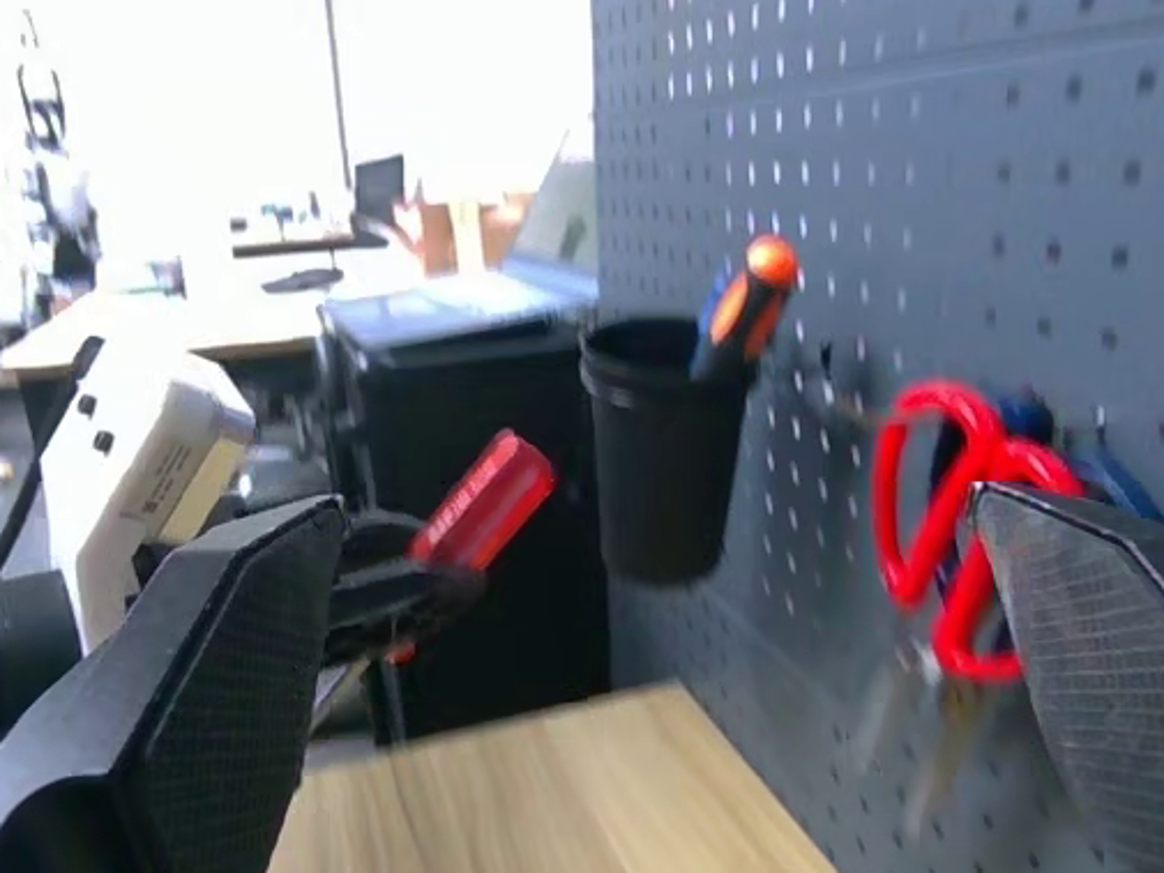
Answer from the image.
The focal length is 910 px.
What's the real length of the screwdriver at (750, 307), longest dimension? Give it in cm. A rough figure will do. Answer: It's about 6 cm long.
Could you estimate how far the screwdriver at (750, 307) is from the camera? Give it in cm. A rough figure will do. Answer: I'd say 36 cm.
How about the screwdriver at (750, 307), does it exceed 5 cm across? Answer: no
